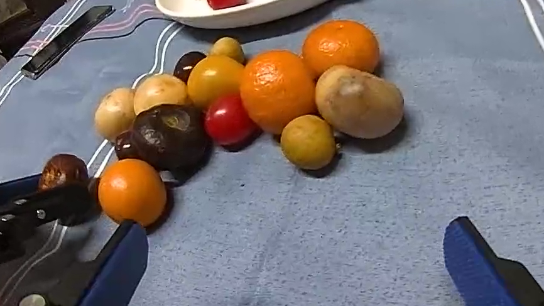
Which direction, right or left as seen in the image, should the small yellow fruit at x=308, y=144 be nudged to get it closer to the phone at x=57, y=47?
left
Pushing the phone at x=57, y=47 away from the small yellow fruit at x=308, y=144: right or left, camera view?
left
